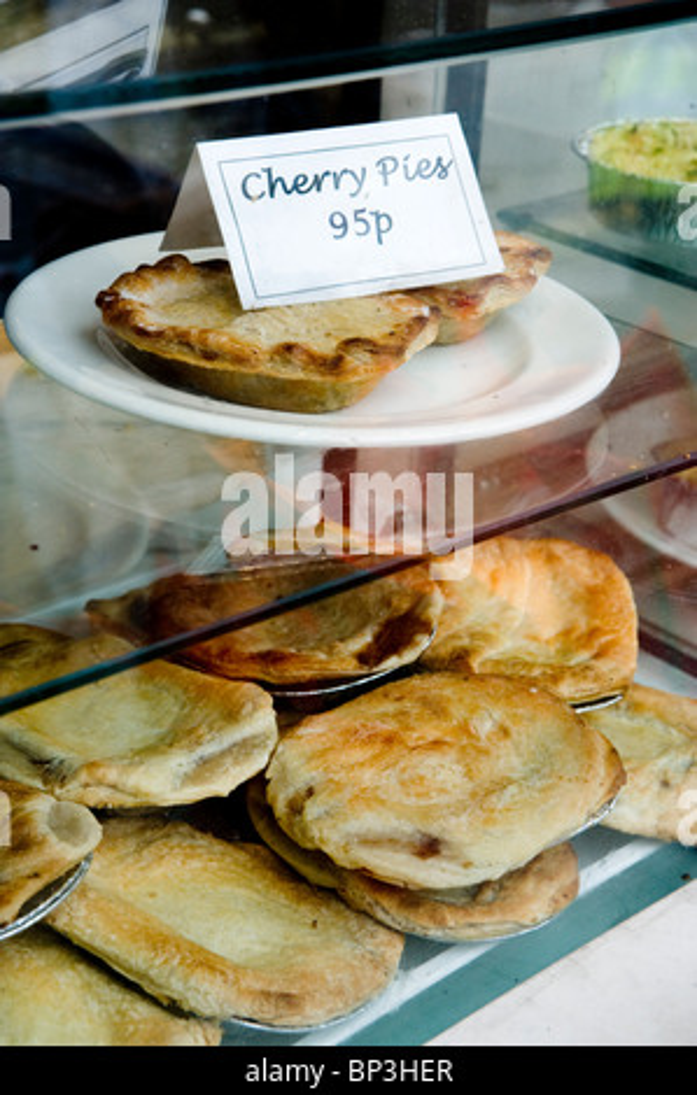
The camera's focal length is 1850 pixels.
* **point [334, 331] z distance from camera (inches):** 25
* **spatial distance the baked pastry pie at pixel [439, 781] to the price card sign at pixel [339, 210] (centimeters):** 21
